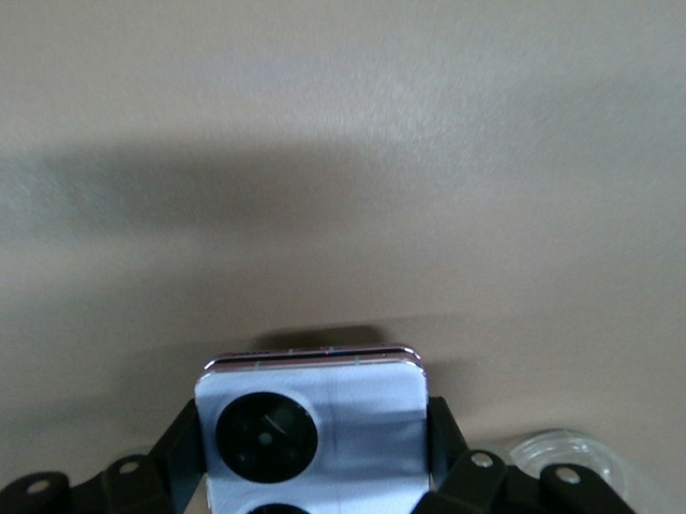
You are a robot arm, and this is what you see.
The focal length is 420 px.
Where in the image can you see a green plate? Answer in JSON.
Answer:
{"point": null}
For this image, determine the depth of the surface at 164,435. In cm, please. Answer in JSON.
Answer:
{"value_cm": 12.5}
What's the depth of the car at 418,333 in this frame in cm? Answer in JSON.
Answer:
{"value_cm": null}
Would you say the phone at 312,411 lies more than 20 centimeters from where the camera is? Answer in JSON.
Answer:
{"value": false}
